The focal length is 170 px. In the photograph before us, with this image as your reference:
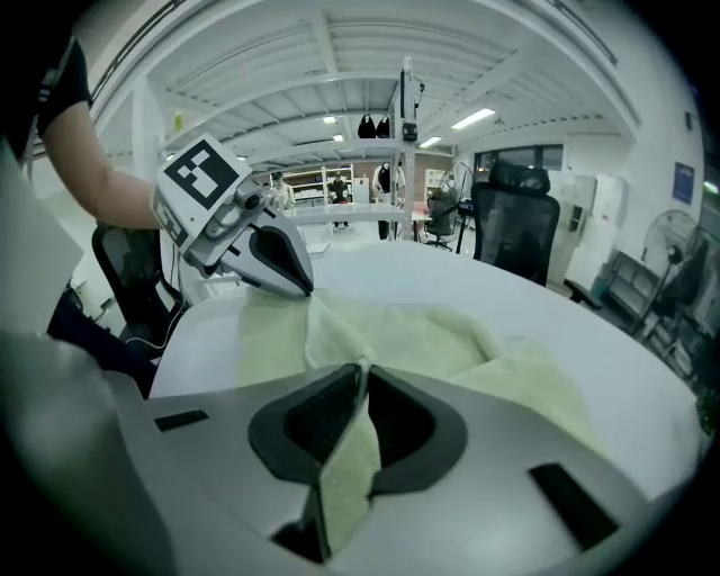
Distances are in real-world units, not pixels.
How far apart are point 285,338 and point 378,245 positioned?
37.2 cm

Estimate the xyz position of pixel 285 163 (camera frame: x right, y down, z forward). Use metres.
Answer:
(-0.623, -0.977, 1.128)

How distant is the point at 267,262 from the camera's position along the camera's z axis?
165 mm

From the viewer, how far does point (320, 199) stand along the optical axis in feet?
17.21

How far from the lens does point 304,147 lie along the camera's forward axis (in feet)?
2.47

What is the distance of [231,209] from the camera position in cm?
12.8

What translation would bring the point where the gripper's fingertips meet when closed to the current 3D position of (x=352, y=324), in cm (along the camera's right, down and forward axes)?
(-0.6, 0.0, 11.2)

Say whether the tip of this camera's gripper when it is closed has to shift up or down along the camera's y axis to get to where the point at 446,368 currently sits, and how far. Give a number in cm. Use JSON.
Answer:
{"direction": "down", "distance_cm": 3.5}

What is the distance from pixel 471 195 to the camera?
0.75 metres

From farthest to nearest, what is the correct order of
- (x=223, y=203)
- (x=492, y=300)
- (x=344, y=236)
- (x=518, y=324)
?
(x=344, y=236) > (x=492, y=300) > (x=518, y=324) > (x=223, y=203)

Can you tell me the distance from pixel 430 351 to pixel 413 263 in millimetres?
235

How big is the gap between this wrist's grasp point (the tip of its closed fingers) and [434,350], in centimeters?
11.6

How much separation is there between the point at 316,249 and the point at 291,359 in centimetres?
144.9

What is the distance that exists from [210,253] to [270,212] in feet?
0.27

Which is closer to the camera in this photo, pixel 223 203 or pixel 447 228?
pixel 223 203

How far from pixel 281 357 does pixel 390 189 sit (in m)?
1.55

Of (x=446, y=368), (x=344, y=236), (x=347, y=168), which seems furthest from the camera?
(x=347, y=168)

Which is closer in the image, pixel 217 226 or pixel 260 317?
pixel 217 226

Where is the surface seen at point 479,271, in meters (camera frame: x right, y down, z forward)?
(0.261, -0.029, 0.332)

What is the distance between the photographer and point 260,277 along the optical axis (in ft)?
0.52

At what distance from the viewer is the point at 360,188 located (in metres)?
5.04

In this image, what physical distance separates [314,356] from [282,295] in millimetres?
76

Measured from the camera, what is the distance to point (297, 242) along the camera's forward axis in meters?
0.19

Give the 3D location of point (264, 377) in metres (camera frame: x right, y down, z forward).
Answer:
(-0.105, 0.100, 0.155)

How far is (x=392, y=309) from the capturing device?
0.799 ft

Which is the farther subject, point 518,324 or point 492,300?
point 492,300

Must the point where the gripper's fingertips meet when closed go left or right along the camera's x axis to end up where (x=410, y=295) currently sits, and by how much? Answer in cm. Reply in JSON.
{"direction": "right", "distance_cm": 8.5}
